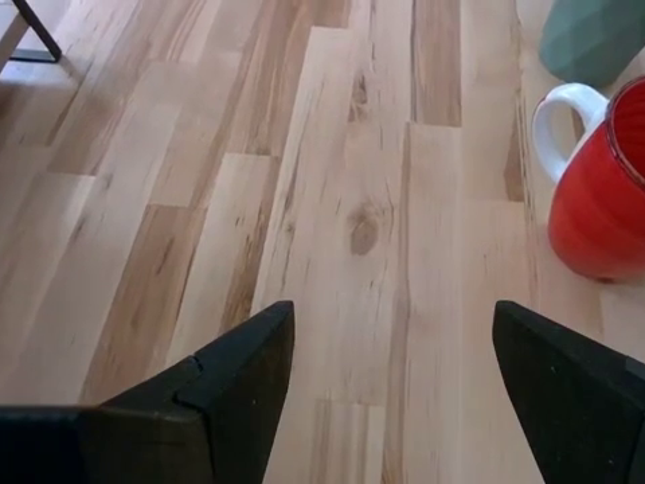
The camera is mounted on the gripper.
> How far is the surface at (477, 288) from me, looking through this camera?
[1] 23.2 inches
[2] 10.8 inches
[2] 10.8 inches
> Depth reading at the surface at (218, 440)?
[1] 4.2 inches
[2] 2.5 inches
[2] 2.5 inches
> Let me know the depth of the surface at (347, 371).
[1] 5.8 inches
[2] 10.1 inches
[2] 10.1 inches
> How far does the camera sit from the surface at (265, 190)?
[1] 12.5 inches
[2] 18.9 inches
[1] 12.5 inches
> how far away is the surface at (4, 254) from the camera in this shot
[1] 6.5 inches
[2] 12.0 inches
[2] 12.0 inches
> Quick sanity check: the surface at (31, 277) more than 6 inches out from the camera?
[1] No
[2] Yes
[2] Yes
